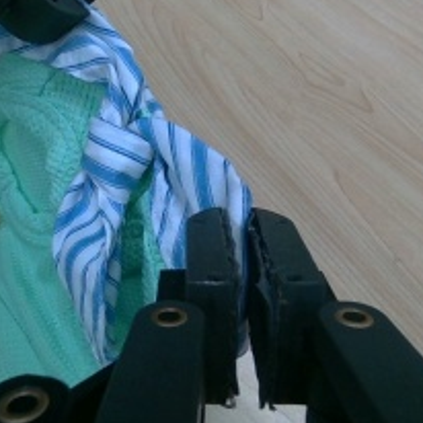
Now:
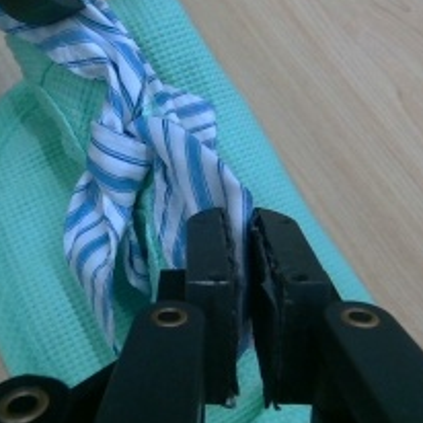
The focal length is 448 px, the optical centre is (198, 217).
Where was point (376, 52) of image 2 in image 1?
[312, 135]
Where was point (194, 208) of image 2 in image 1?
moved
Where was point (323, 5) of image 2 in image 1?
[259, 96]
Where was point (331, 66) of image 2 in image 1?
[269, 159]
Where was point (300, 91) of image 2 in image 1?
hidden
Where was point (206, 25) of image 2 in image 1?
hidden
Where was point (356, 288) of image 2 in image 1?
hidden
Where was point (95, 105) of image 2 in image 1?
moved
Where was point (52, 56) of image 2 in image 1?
moved
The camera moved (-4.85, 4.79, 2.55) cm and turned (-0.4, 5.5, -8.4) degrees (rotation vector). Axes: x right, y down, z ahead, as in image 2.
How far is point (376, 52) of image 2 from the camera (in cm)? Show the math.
In image 1: (312, 135)
Lens distortion: small
With the camera's turn undone = (312, 135) rotated by (0.4, -5.5, 8.4) degrees = (278, 148)
Shift in x = 278 - 376 = -98 px
Pixels from centre = 278 - 198 = 80 px
Depth = (focal length × move right - pixels from centre × move ahead) / shift = (448 × (-4.85) - 80 × 2.55) / (-98) = (-2172.8 - 204) / (-98) = -2376.8 / (-98) = 24.3 cm
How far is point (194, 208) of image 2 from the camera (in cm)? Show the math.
In image 1: it moved, so can't triangulate
Depth by eye ≈ 9.4 cm
